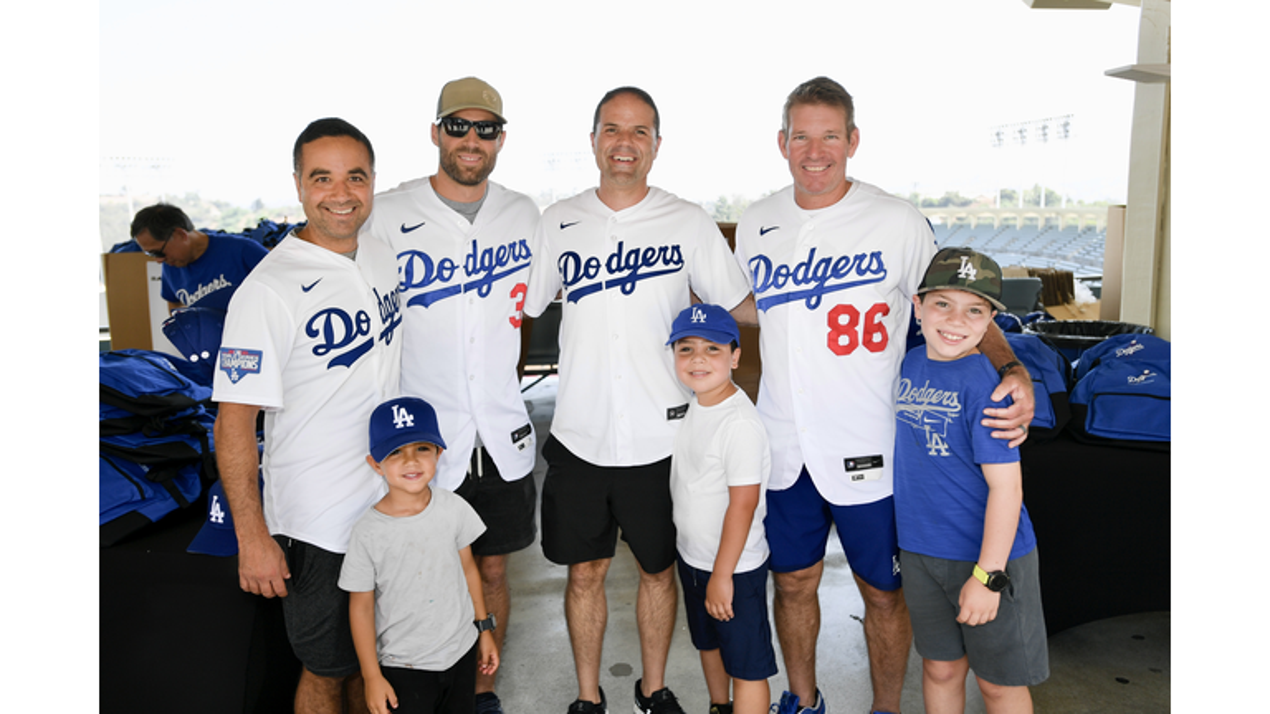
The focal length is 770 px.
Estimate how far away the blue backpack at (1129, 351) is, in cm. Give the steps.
Edges: (1080, 358), (1170, 354)
Actual size: about 36.2 cm
Size in the image = sqrt((1170 - 1080)^2 + (358 - 354)^2) = 90 px
Distance = focal length * actual size / size in the image = 770 * 36.2 / 90 = 309.7 cm
